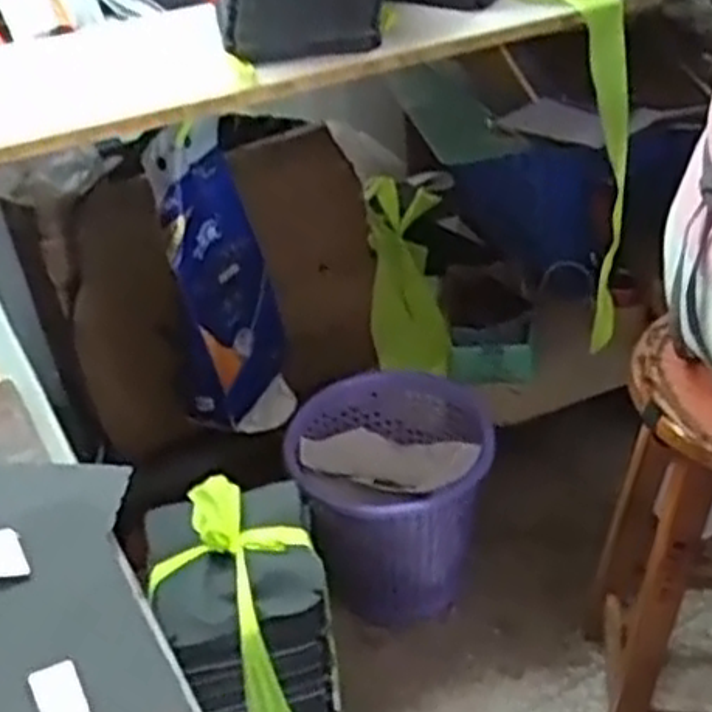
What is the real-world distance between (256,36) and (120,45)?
0.393m

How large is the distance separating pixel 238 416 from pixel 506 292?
547 mm

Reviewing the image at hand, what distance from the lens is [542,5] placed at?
1244mm

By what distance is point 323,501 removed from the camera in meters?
1.290

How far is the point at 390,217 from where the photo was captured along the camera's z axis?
6.754 feet

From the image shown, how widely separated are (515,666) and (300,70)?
0.844m

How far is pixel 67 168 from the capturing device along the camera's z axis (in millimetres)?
1855

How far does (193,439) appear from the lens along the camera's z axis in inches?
69.43

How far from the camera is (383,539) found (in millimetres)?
1322

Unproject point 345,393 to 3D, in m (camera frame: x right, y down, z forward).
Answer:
(-0.016, 0.057, 1.524)

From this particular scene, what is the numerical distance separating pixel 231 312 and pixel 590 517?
2.234 ft

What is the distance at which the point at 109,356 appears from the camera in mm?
1708

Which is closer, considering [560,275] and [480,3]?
[480,3]

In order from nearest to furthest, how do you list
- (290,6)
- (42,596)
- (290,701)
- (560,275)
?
(42,596) → (290,701) → (290,6) → (560,275)

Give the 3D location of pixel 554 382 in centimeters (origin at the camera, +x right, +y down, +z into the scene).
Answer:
(32.0, 4.3, 159.3)

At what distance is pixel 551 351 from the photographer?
1575mm

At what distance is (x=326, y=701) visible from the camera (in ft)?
3.533

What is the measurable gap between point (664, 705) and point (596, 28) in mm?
904

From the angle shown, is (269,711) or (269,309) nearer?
(269,711)

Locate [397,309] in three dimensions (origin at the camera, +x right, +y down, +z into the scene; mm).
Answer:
(81, -89, 1917)

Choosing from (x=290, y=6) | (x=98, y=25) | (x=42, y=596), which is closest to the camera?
(x=42, y=596)

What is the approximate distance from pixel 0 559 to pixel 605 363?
1167 mm

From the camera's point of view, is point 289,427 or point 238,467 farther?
point 238,467
